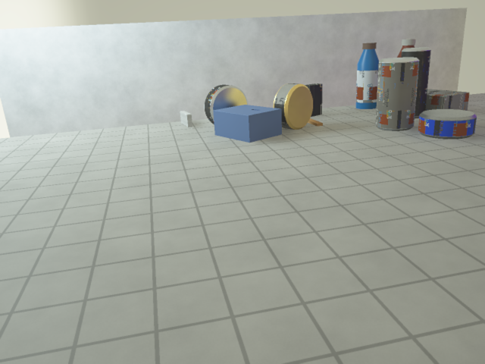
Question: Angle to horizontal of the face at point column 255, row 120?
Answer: about 90°

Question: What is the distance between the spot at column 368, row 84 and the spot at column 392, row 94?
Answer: about 23.8 centimeters

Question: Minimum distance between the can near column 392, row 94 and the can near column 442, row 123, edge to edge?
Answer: about 1.6 centimeters

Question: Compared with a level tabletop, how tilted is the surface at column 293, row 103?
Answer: about 90°

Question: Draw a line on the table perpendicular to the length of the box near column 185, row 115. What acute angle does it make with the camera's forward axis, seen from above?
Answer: about 66°

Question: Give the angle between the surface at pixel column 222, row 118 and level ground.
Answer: about 90°

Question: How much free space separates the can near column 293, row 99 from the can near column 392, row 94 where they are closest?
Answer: about 11.7 centimeters

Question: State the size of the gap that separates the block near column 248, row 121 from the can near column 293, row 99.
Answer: about 0.6 centimeters

